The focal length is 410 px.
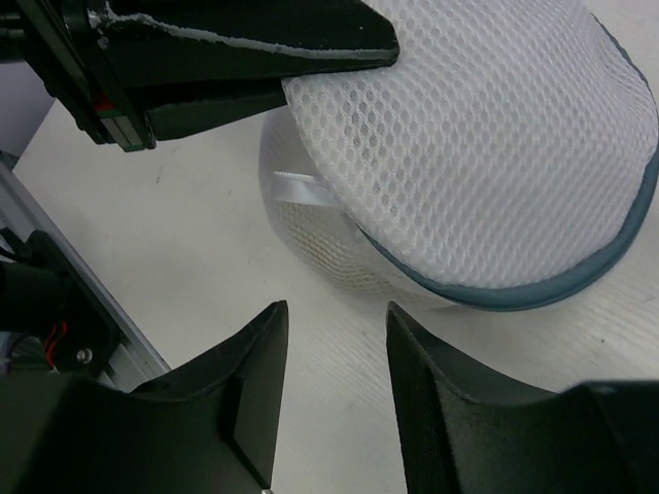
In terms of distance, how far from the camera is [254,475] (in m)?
0.095

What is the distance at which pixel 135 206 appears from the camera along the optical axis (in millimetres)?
405

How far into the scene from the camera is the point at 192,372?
0.086 meters

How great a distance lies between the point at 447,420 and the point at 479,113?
0.314ft

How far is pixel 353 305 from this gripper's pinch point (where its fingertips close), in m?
0.130

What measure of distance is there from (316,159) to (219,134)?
0.289 m

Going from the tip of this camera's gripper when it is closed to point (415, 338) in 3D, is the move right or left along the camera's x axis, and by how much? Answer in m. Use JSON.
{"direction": "right", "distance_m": 0.022}

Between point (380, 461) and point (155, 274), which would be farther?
point (155, 274)

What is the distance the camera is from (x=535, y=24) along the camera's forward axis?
13.9 centimetres

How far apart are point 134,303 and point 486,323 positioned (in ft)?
1.008

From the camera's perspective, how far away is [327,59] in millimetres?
116

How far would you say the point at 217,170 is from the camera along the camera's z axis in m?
0.367

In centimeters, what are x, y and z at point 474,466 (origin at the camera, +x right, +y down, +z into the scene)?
(2.0, 3.1, 5.8)

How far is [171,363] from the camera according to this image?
336 mm

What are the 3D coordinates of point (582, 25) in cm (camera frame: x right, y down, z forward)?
(9.0, -8.4, 14.7)

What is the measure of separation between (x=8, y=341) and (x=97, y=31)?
45.8 cm

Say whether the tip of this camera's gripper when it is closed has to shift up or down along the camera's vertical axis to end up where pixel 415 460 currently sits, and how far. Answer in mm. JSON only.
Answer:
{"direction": "down", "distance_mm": 31}

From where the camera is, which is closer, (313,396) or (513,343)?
(513,343)

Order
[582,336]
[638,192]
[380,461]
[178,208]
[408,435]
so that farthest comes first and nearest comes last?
[178,208] > [380,461] > [582,336] > [638,192] > [408,435]

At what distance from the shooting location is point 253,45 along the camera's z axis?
107 mm

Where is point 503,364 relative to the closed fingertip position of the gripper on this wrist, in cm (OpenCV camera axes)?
(9.5, 4.5, 7.9)

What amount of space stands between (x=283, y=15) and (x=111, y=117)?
5.7cm

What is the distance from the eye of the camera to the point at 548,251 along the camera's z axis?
136 millimetres

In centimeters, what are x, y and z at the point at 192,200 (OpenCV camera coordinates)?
(-13.4, -4.9, 37.2)

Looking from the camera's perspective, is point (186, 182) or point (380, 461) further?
point (186, 182)

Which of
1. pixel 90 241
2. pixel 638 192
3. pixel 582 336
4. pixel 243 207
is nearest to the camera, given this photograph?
pixel 638 192

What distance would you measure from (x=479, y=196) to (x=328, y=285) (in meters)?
0.174
